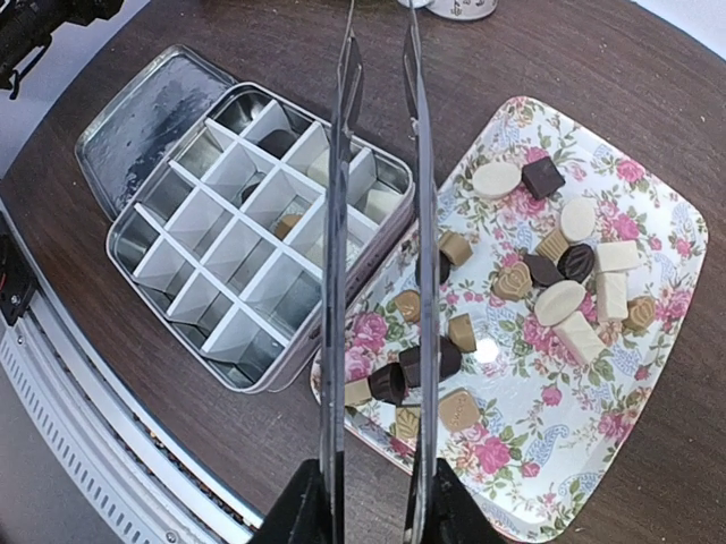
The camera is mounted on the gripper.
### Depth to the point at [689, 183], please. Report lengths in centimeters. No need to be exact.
27 cm

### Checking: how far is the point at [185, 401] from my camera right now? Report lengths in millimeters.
273 mm

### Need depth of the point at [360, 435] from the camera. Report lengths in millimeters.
234 mm

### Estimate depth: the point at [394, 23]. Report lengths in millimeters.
357 mm

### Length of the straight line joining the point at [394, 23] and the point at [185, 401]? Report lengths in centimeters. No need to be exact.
42 cm

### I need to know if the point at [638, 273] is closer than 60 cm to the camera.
yes

